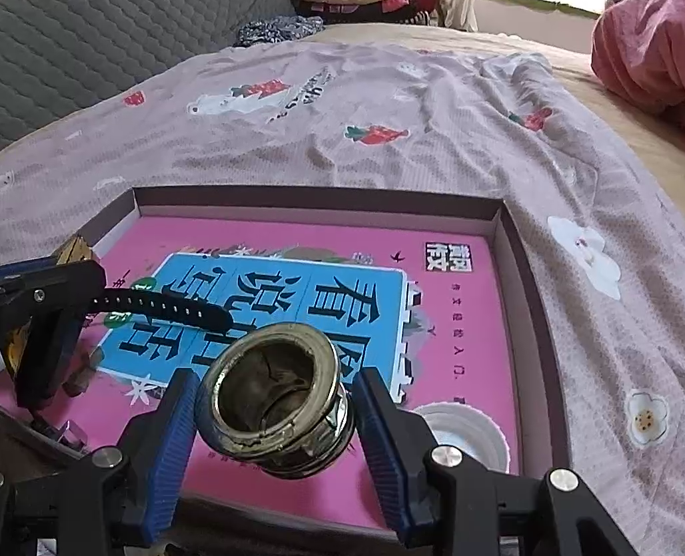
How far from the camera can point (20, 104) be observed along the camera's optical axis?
1.792 feet

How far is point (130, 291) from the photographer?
0.212 meters

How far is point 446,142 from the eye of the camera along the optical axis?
433 millimetres

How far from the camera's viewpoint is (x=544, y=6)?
205.7 cm

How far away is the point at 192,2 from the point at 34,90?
0.631 meters

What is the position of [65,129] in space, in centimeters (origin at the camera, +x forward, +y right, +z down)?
(53.8, -45.6, -25.4)

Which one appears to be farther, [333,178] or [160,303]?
[333,178]

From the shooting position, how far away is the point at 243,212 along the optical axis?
1.021 feet

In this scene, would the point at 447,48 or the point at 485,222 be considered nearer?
the point at 485,222

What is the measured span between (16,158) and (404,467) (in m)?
0.672

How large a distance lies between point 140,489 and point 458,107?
568mm

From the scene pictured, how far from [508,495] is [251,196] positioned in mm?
279

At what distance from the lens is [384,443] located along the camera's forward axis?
8.3 centimetres

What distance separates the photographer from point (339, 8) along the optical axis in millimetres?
1557

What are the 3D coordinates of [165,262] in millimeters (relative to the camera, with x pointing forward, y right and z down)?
(275, -127, -11)

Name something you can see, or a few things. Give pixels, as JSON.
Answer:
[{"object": "silvery metal threaded ring", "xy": [275, 393]}]

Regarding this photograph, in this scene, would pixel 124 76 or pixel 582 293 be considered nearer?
pixel 582 293

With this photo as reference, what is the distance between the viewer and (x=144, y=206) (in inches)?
12.67
